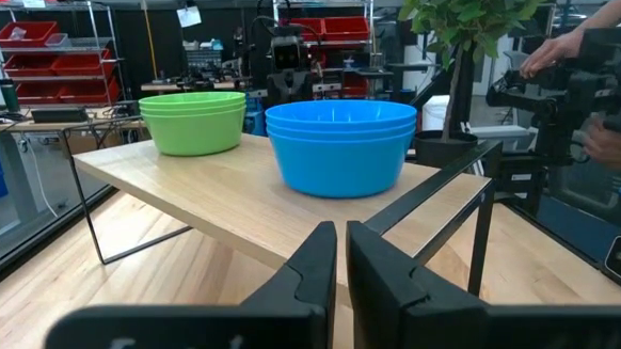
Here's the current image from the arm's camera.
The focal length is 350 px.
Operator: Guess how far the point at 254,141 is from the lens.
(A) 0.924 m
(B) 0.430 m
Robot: (B) 0.430 m
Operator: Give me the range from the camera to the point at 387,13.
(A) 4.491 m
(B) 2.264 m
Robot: (A) 4.491 m
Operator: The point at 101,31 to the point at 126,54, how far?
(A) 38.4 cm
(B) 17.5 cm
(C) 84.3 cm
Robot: (A) 38.4 cm
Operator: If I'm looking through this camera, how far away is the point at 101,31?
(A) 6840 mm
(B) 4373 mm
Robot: (B) 4373 mm
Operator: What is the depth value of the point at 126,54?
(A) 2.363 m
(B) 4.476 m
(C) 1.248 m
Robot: (B) 4.476 m
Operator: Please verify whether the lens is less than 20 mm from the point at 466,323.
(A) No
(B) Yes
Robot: (A) No
